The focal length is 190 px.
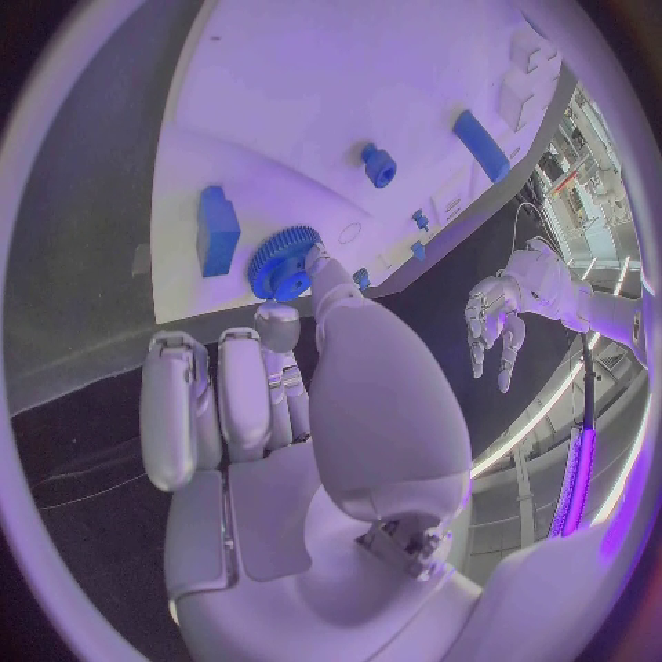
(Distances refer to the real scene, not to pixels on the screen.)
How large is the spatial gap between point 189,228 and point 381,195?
0.431 ft

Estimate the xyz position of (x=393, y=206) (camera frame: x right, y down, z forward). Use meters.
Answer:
(0.065, -0.094, 0.154)

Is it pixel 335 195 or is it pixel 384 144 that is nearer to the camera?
pixel 384 144

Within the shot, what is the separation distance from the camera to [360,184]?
0.106 metres

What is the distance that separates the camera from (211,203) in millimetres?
58

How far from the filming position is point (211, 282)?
0.368ft

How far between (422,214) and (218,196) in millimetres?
230

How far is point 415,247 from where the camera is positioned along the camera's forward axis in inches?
11.73

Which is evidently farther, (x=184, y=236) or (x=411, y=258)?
(x=411, y=258)

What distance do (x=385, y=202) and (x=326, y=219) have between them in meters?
0.057

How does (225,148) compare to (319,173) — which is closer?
(225,148)

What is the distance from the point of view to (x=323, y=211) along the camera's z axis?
119 mm

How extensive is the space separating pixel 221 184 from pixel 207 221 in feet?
0.071

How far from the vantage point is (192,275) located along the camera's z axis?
3.73 inches

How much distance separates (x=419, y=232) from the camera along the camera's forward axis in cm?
25.9

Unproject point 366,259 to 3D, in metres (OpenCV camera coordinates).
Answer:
(0.057, -0.077, 0.242)

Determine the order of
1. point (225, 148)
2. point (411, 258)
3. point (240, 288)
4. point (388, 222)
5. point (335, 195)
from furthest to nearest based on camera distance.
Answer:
point (411, 258) → point (388, 222) → point (240, 288) → point (335, 195) → point (225, 148)

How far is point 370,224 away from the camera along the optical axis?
0.166 meters

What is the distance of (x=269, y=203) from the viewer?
0.089 meters

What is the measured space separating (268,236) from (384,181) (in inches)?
2.90

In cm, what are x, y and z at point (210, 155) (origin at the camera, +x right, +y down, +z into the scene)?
(-4.3, -5.3, 5.0)

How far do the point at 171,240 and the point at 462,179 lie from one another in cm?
28.5

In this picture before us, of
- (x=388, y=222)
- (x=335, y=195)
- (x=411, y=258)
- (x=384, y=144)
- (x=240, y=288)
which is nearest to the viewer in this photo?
(x=384, y=144)
